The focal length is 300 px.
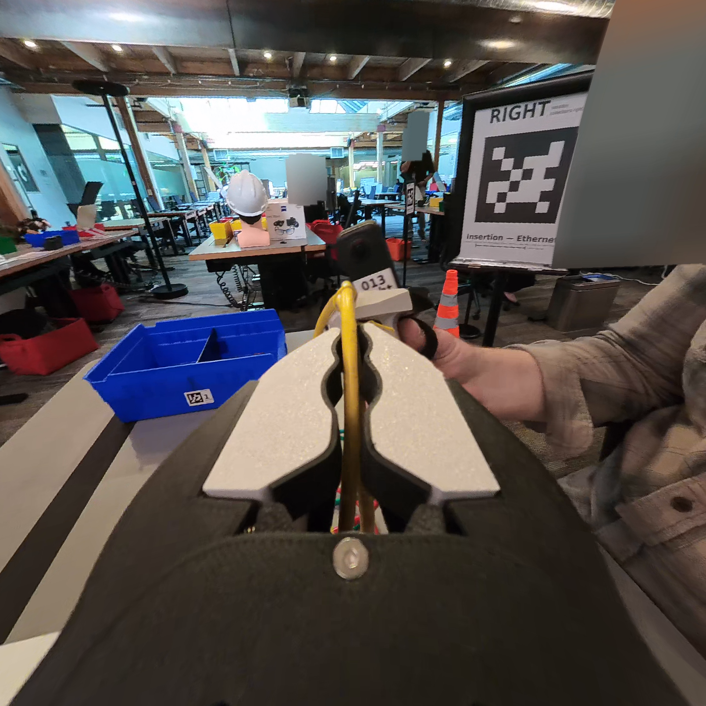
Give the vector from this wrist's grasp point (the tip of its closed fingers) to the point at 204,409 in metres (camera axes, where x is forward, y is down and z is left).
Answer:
(0.380, 0.110, 0.262)

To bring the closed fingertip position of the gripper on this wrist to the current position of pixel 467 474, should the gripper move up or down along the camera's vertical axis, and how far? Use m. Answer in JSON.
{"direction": "down", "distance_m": 0.038}

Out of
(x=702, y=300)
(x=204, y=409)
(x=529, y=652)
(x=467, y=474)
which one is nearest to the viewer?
(x=529, y=652)

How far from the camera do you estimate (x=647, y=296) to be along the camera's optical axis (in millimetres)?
340

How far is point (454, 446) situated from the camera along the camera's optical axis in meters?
0.072

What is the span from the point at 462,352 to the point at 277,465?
253 mm

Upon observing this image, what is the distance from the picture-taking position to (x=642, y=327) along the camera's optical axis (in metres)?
0.335

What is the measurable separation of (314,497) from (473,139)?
2.363 feet

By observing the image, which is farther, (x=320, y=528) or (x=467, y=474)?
(x=320, y=528)

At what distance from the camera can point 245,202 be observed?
1.552 m

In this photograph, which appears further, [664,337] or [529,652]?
[664,337]

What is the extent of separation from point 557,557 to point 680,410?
1.326ft

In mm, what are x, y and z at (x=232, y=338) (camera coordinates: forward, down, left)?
(666, -33, 271)

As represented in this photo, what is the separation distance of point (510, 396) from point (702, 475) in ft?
0.494

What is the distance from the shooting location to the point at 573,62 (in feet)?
13.107

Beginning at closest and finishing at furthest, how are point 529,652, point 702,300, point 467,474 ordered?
1. point 529,652
2. point 467,474
3. point 702,300

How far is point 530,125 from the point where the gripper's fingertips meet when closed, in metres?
0.632

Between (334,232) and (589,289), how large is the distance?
6.610ft

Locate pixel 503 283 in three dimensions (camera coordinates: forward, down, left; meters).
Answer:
(0.683, -0.160, -0.348)

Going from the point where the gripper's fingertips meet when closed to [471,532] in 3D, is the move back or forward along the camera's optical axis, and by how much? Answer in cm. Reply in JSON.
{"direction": "back", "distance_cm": 8.7}

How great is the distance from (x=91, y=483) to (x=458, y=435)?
0.526 metres

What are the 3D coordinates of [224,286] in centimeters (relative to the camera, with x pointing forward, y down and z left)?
(196.5, -44.3, 85.5)

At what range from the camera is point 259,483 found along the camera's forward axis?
2.53 inches

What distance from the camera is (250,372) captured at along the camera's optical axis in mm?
496

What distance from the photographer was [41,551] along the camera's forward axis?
0.327 metres

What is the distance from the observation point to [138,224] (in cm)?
366.5

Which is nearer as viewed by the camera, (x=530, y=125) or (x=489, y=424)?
(x=489, y=424)
